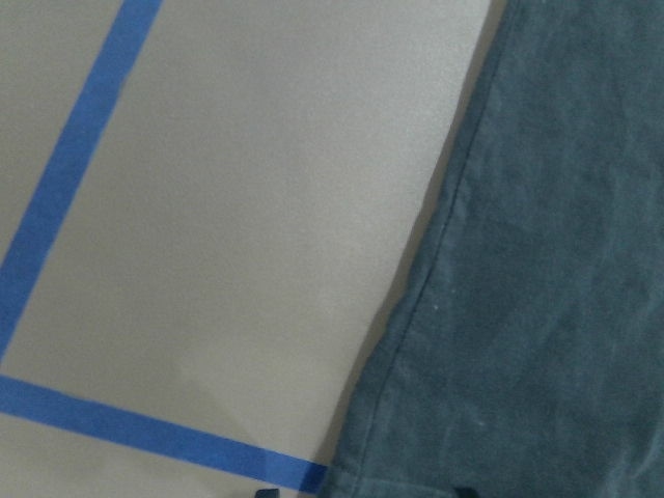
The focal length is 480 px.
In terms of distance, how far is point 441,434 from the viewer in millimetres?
168

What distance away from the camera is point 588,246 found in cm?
19.0

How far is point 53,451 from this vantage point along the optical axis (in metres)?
0.14

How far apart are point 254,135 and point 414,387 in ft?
0.33

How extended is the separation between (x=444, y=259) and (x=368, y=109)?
2.34 inches

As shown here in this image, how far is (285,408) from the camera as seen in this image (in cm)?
15.9

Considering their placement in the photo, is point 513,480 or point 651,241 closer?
point 513,480

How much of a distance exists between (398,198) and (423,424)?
0.08 meters

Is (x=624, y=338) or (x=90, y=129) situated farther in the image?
(x=624, y=338)

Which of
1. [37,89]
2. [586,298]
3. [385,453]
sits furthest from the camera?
[586,298]

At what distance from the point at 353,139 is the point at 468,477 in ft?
0.42

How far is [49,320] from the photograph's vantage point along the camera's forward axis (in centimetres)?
13.9

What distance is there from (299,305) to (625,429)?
14.1 centimetres

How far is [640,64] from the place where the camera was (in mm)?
199

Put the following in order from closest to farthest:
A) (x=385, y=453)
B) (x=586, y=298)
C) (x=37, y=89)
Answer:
(x=37, y=89), (x=385, y=453), (x=586, y=298)

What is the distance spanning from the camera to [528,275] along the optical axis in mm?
181

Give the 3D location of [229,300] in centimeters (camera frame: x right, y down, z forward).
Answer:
(-3.3, 1.6, 15.4)

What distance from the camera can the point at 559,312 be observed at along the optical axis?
0.18m

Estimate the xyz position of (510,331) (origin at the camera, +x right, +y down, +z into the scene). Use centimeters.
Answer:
(6.5, 2.9, 17.6)

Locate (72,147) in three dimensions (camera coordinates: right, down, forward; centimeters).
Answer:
(-7.7, -3.0, 14.2)

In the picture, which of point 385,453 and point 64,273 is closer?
point 64,273

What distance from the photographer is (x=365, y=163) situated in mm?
168

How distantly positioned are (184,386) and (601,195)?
6.76 inches
